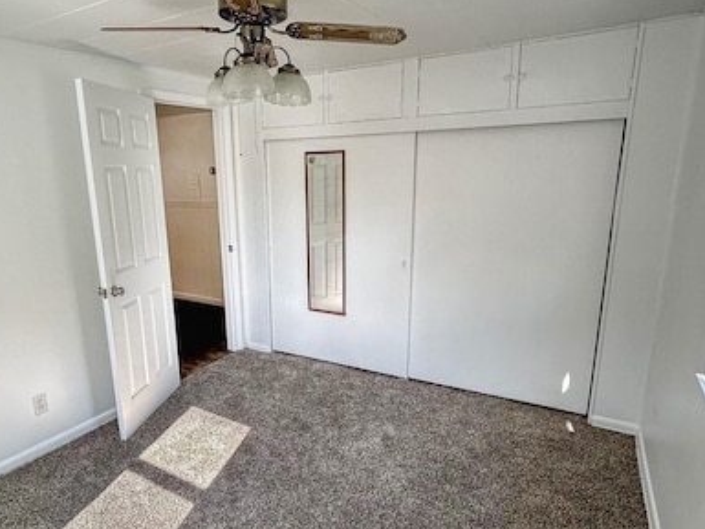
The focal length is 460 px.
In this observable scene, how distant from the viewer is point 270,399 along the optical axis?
306 cm

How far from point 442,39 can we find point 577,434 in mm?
2358

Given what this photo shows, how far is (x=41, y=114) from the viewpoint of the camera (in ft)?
7.42

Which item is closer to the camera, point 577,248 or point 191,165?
point 577,248

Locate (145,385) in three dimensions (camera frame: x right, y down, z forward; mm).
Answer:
(-1320, 769, 2735)

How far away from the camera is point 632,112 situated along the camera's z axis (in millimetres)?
2618

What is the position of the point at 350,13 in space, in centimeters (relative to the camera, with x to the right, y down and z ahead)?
(-3, -110, 209)

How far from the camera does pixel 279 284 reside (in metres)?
3.77

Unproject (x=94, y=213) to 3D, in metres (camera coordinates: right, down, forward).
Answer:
(-1.36, -0.27, 2.27)

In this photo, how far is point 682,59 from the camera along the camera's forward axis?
97.3 inches

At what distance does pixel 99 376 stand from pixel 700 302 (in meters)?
3.00

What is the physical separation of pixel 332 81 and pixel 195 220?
2536 mm

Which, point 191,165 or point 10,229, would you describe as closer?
point 10,229

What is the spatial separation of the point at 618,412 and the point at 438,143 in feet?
6.37

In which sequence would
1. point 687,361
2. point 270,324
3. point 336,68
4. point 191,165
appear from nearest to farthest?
1. point 687,361
2. point 336,68
3. point 270,324
4. point 191,165

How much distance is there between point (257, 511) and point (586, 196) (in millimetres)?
2451

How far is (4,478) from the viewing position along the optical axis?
213cm

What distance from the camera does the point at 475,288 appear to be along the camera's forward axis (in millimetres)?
3153

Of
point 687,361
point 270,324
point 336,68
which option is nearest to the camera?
point 687,361

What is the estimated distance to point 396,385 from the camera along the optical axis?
3.36m

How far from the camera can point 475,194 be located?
10.0ft

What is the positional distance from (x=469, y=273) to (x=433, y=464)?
126cm

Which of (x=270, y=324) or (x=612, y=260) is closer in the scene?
(x=612, y=260)
